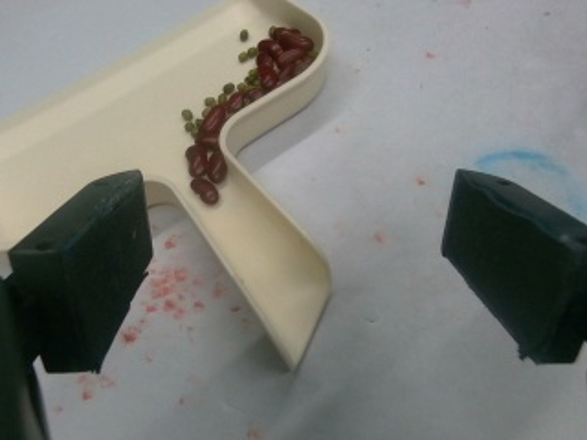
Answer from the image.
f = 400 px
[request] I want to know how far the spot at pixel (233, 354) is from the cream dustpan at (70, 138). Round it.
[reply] Just about 0.14 meters.
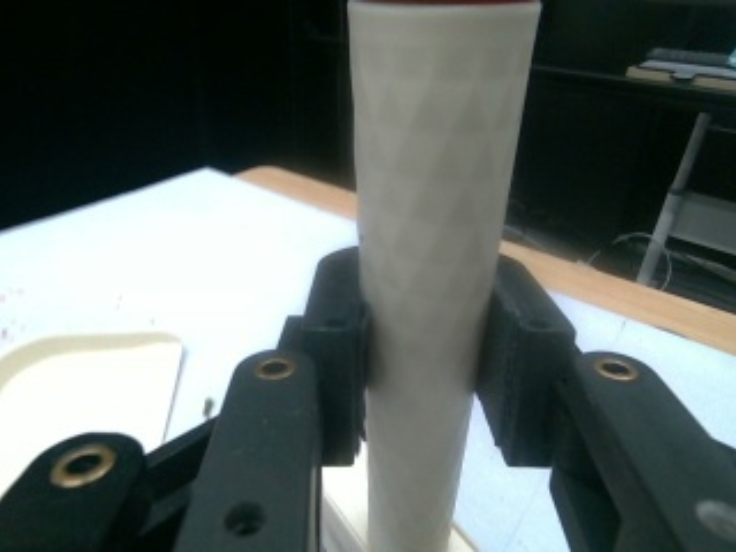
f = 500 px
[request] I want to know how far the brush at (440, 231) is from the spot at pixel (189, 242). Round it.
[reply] Just about 0.44 meters.
